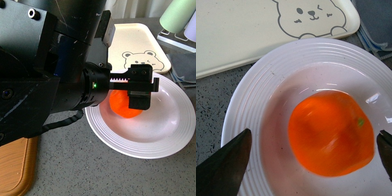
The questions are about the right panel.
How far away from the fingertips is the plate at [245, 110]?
6.5 centimeters.
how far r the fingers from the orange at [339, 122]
3.2 centimeters.
